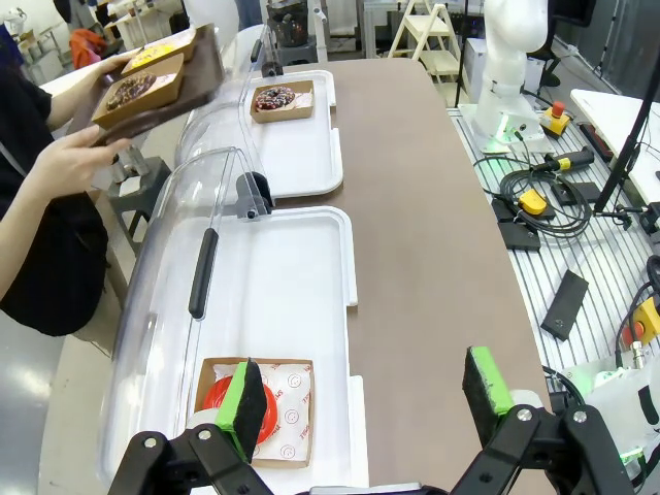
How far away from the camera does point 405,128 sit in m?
0.749

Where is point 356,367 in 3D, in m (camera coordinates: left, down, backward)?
(-0.035, 0.147, -0.462)

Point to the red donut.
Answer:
[270,415]

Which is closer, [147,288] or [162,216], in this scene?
[147,288]

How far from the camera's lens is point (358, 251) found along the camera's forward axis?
0.571 metres

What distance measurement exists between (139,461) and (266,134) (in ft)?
2.448

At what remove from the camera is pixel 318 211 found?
59.2 cm

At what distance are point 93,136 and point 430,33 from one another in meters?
1.884

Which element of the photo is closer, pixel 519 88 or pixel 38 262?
pixel 38 262

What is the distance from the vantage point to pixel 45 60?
2.890m

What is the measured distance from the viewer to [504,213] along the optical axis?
2.503 ft

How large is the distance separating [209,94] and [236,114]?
0.384 ft

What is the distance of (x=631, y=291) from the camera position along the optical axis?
62.7 cm

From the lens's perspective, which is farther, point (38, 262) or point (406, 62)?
point (406, 62)

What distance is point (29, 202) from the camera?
1.135 feet

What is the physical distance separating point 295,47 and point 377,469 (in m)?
2.512

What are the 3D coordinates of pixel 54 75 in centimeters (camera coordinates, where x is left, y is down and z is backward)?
(310.0, -198.7, -305.5)

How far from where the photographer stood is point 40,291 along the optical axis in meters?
0.514
